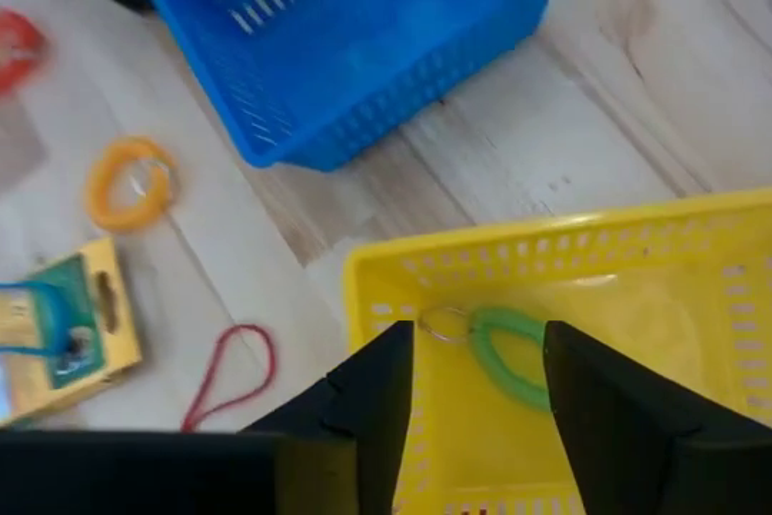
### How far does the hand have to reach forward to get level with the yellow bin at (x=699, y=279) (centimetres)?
8 cm.

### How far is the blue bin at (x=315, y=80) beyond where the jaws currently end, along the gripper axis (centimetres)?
16 cm.

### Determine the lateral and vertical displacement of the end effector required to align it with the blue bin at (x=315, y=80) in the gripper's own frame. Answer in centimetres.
Left: 7 cm and up: 6 cm.

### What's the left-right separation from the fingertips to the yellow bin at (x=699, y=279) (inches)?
Right: 4 in.

